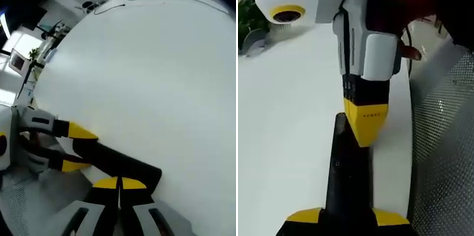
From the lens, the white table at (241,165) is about 14.1 cm away.
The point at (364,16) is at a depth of 7.1 cm.
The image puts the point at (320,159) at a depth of 15.4 cm.
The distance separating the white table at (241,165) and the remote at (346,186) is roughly 13.9 cm.
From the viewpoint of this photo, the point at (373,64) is 8.3 cm away.
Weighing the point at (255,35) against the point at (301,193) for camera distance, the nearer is the point at (301,193).
